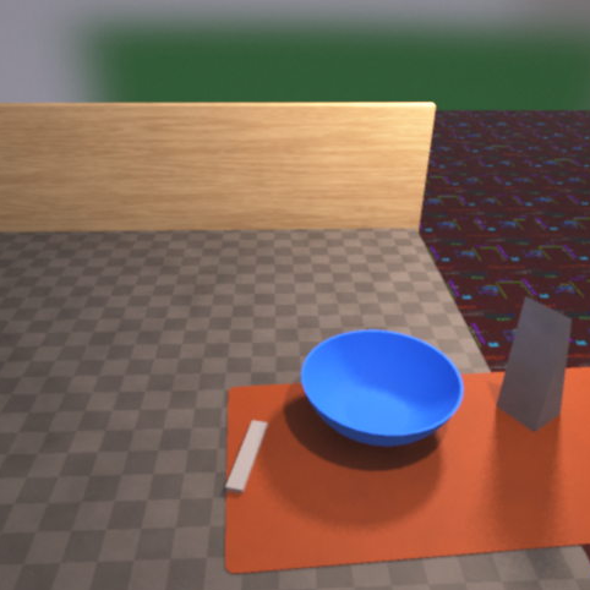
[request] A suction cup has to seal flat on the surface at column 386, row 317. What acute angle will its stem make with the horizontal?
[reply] 90 deg
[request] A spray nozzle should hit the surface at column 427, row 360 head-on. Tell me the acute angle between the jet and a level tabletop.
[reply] 25 deg
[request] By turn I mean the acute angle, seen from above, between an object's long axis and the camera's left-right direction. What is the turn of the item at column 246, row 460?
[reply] 77 deg
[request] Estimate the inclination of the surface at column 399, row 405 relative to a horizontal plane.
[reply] 1 deg
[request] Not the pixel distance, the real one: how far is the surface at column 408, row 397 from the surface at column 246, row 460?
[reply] 7.9 inches
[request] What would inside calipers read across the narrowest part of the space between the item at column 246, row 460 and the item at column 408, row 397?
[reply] 2.1 inches
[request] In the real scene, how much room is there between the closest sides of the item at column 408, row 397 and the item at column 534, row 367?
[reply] 2.1 inches
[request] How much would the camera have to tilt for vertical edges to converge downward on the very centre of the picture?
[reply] 58 deg
